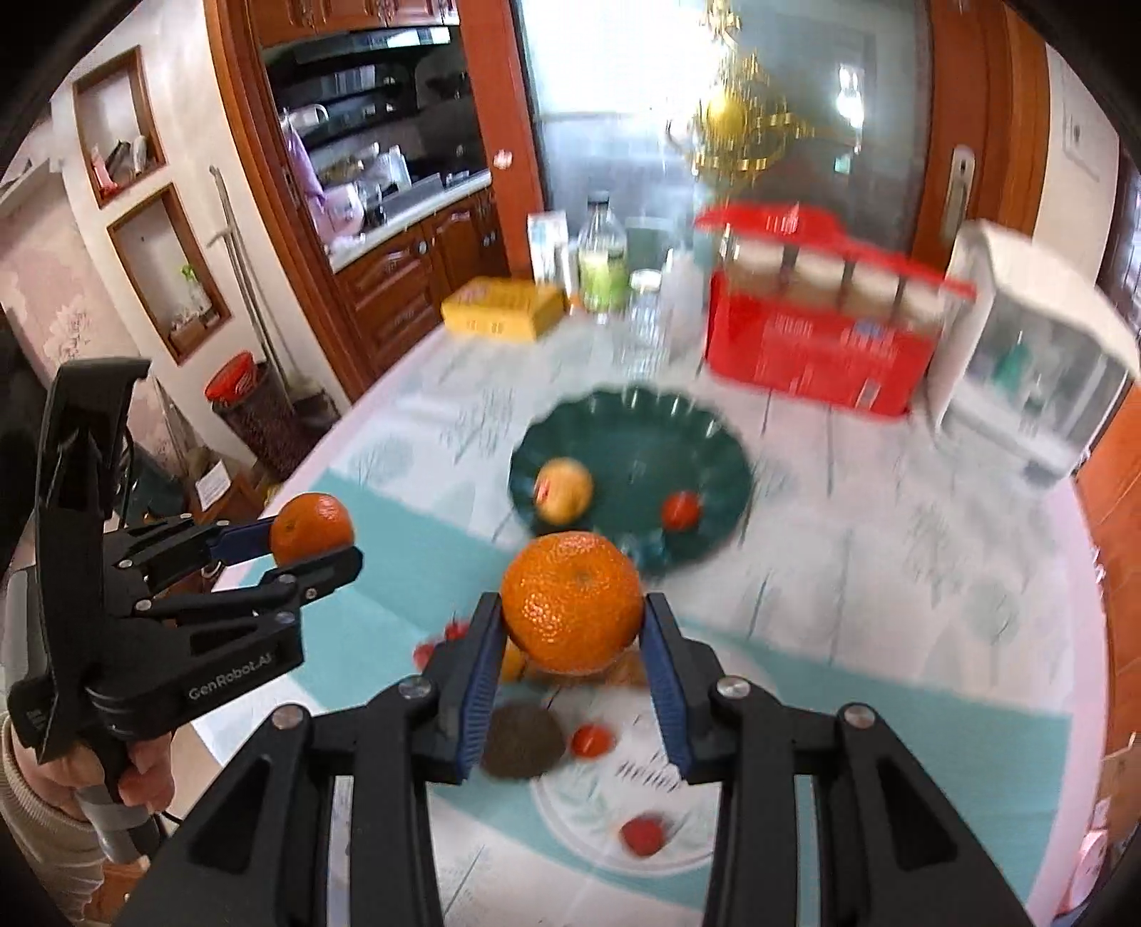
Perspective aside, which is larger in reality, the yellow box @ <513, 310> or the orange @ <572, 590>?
The yellow box.
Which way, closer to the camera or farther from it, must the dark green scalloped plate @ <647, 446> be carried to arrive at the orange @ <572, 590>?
Closer.
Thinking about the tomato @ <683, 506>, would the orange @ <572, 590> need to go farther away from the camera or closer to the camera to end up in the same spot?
Farther.
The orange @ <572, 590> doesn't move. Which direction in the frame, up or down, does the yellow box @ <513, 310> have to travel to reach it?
Down.
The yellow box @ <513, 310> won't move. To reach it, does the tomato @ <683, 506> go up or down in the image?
Up.
